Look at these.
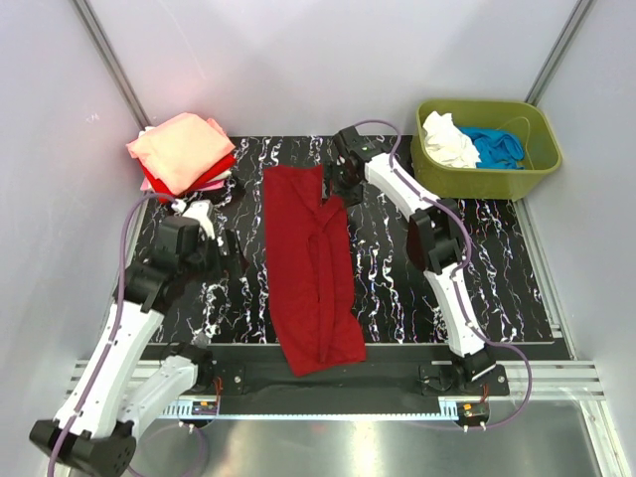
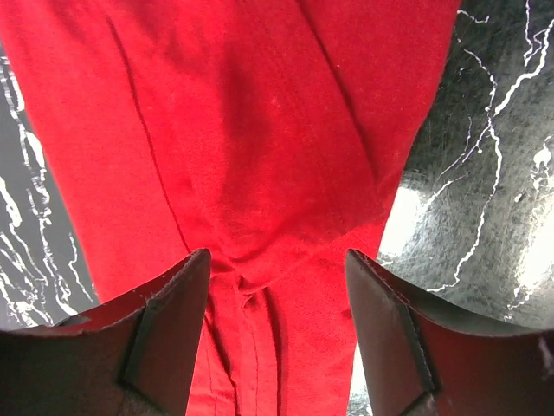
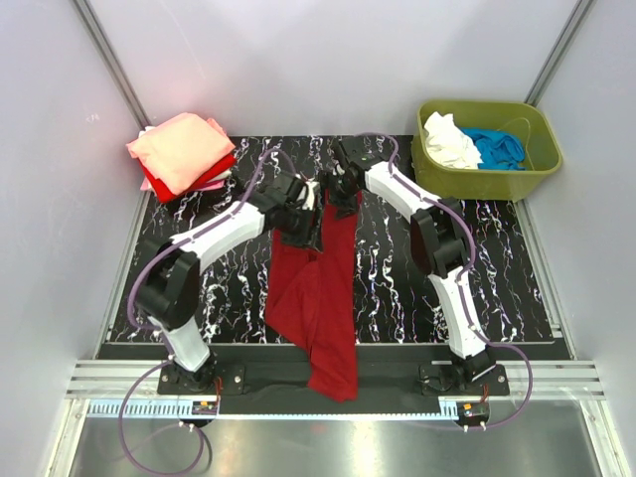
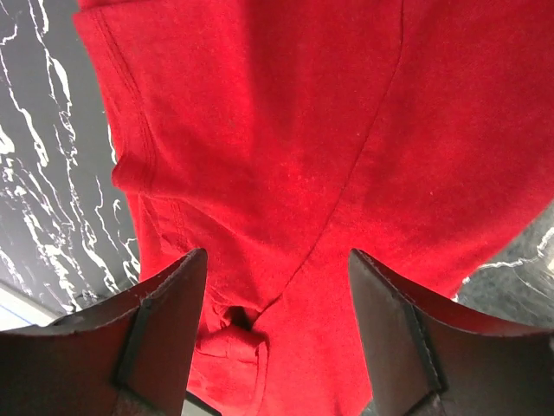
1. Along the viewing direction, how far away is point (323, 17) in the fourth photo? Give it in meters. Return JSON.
{"result_m": 0.132}
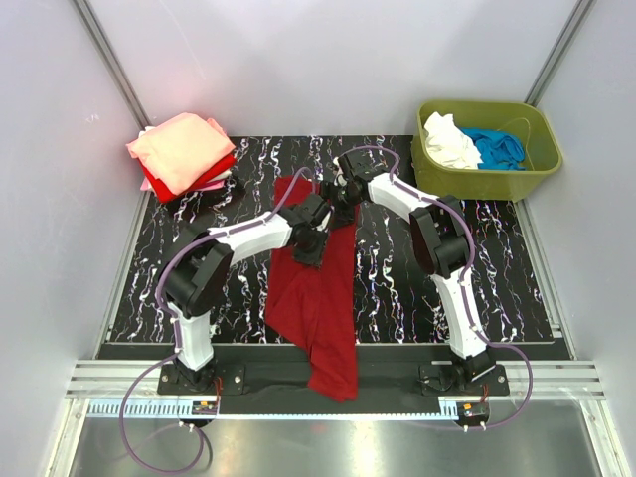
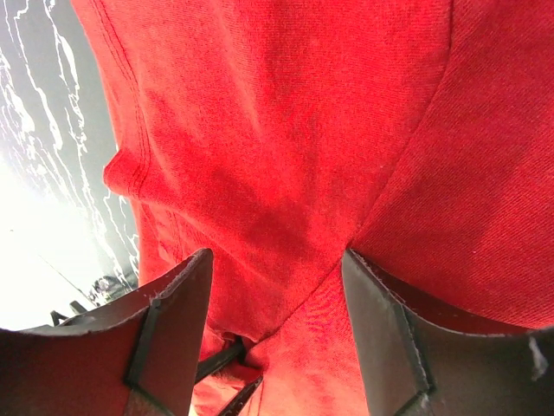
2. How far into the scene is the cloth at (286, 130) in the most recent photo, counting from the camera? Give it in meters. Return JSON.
{"result_m": 0.123}
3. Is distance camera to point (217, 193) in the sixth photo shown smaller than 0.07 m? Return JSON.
{"result": false}
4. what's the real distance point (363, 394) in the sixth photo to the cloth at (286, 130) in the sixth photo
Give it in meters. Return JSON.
{"result_m": 0.144}
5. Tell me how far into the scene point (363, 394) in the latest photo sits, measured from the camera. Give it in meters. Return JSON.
{"result_m": 0.178}
